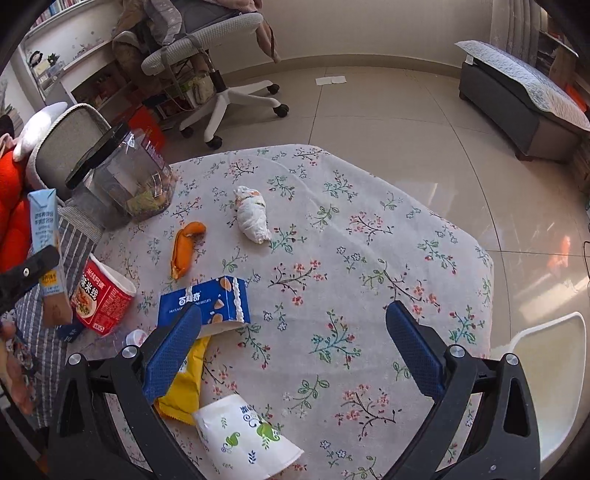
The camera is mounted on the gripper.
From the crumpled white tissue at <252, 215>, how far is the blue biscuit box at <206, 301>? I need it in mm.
107 millimetres
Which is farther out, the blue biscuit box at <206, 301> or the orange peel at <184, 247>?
Probably the orange peel.
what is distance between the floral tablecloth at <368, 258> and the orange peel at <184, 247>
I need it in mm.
Roughly 217 millimetres in a straight line.
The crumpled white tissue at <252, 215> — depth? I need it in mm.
255 millimetres or so.
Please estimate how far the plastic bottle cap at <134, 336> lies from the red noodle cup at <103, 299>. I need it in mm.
72 millimetres or so.
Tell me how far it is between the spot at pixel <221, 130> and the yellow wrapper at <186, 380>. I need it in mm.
Straight line: 1056 millimetres.
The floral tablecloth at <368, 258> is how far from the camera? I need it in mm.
I'd say 227 millimetres.
